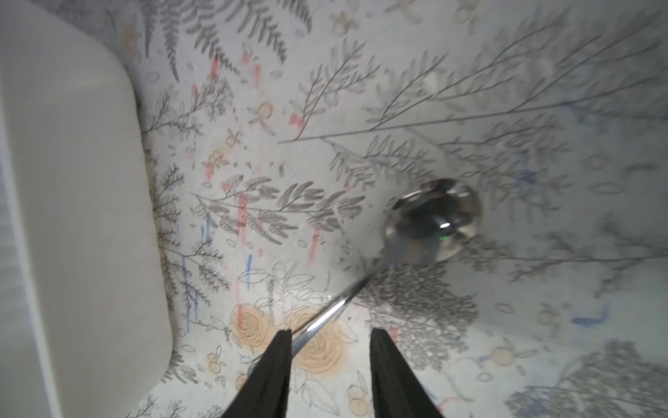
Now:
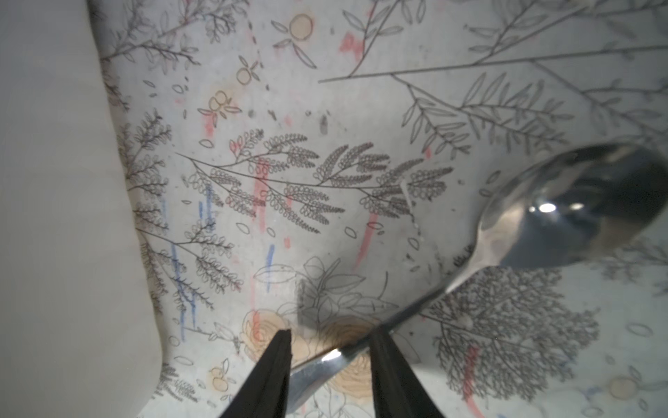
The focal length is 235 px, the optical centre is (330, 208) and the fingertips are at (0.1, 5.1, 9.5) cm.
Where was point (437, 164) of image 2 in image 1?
[354, 194]
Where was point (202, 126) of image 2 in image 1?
[204, 173]
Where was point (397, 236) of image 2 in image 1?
[333, 245]
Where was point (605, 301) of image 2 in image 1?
[477, 287]
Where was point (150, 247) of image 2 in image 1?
[167, 259]
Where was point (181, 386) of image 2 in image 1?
[185, 371]
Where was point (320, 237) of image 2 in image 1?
[282, 247]
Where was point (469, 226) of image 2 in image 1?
[380, 236]
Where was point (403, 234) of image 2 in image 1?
[337, 243]
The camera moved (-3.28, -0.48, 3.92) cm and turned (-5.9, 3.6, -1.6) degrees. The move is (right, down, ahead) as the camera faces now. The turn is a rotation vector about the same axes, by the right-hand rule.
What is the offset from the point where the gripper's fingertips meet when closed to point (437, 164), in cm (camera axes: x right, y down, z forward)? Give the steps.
In image 1: (354, 194)
Lens distortion: small
Without the rotation = (354, 194) rotated by (5.9, -3.6, 1.6) degrees = (340, 170)
Shift in x = 340 - 437 = -97 px
Pixels from centre = 340 - 330 = 10 px
Depth = (focal length * move right - pixels from centre * move ahead) / shift = (235 * (-3.28) - 10 * 3.92) / (-97) = (-770.8 - 39.2) / (-97) = -810 / (-97) = 8.4 cm
Right of the camera = (x - centre x) * depth / focal length = (437 - 330) * 8.4 / 235 = 3.8 cm
Down from the camera = (y - centre y) * depth / focal length = (164 - 208) * 8.4 / 235 = -1.6 cm
Offset = (right, down, depth) - fingertips = (3.8, -1.6, 8.4) - (0.1, 5.1, 9.5) = (3.7, -6.7, -1.1) cm
Would the fingertips close on that exact spot? no
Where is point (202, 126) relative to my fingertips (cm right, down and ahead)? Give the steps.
In image 1: (204, 173)
Lens distortion: small
Without the rotation = (204, 173) rotated by (5.9, -3.6, 1.6) degrees = (183, 142)
Shift in x = 183 - 202 = -19 px
Pixels from centre = 183 - 330 = -147 px
Depth = (focal length * move right - pixels from centre * move ahead) / shift = (235 * (-3.28) - (-147) * 3.92) / (-19) = (-770.8 - (-576.24)) / (-19) = -194.56 / (-19) = 10.2 cm
Right of the camera ~ -5.5 cm
Down from the camera ~ -3.4 cm
Offset = (right, down, depth) - fingertips = (-5.5, -3.4, 10.2) - (0.1, 5.1, 9.5) = (-5.6, -8.5, 0.7) cm
Would the fingertips close on that exact spot? no
